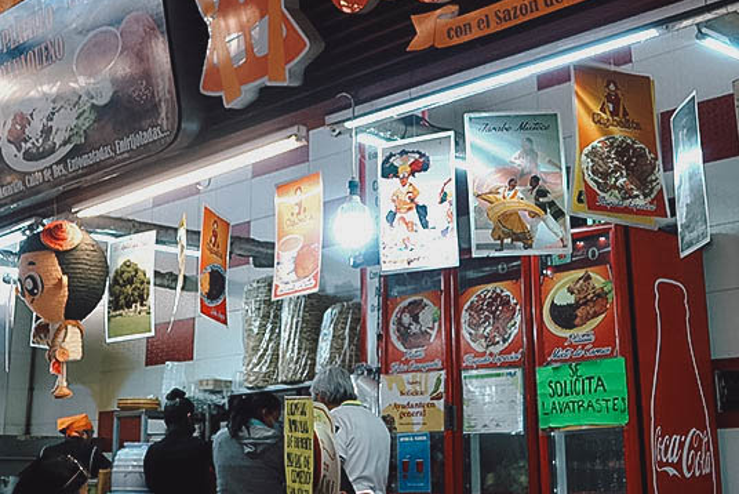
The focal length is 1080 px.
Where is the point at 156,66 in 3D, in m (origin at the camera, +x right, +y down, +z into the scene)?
(-1.11, -0.93, 5.49)

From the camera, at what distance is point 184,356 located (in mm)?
9380

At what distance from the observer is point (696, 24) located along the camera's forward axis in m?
3.94

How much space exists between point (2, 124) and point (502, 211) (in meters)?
3.36

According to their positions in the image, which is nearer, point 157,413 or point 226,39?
point 226,39

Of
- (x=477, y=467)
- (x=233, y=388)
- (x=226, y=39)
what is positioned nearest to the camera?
(x=226, y=39)

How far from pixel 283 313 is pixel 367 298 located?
0.76 metres

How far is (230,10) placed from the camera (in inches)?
203

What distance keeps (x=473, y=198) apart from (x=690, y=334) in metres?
1.41

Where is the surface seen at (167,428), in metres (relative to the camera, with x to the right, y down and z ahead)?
(-1.41, 1.25, 7.60)

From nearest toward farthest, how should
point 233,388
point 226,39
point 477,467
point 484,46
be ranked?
point 484,46 → point 226,39 → point 477,467 → point 233,388

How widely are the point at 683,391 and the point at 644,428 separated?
13.0 inches

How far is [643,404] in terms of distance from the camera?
5797mm

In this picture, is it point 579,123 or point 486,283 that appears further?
point 486,283

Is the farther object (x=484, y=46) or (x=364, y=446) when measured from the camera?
(x=364, y=446)

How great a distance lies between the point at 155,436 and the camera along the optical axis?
8559 mm

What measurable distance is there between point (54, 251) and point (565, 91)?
10.9 feet

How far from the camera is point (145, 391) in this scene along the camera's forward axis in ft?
32.0

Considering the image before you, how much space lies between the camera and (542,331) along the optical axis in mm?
6221

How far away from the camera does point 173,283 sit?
8601 millimetres

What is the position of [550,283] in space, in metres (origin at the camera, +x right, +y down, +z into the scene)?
(1.02, 0.20, 6.23)

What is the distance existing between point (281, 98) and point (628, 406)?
2.42m

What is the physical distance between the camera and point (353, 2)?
4.59 metres
